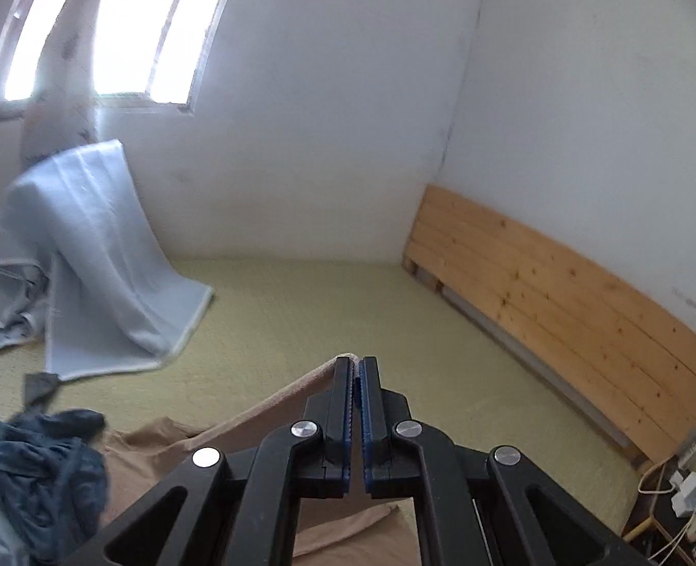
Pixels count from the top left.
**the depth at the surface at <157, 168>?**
911 mm.

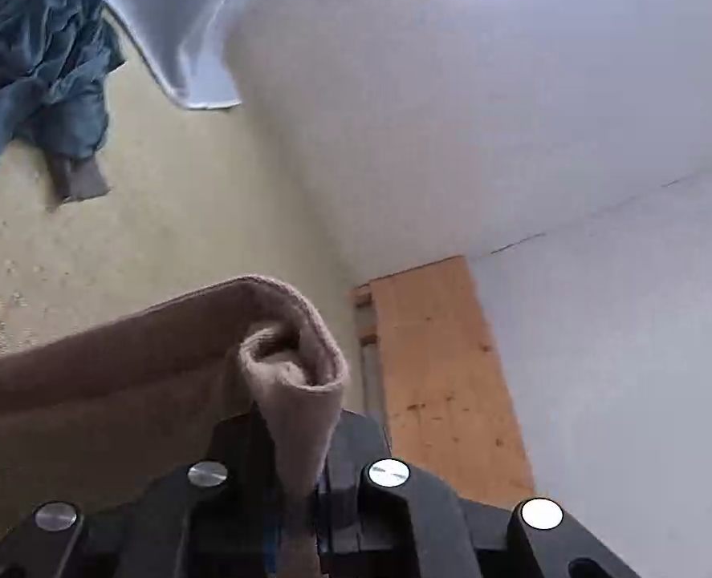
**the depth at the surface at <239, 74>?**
1357 mm.

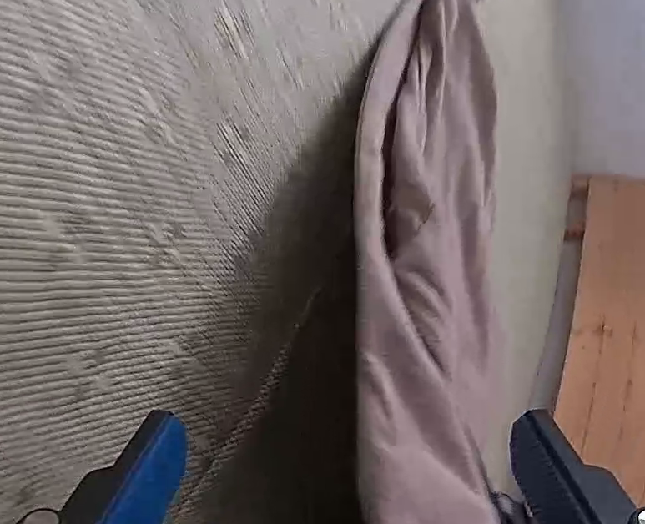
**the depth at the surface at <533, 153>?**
837 mm.

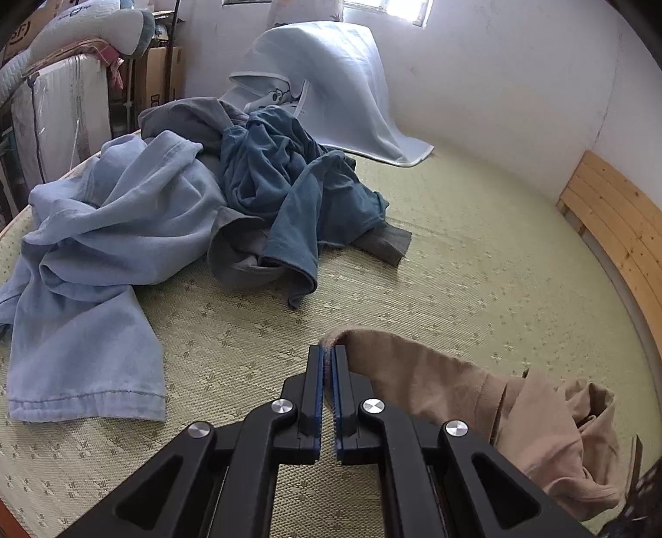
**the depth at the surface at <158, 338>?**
206 mm.

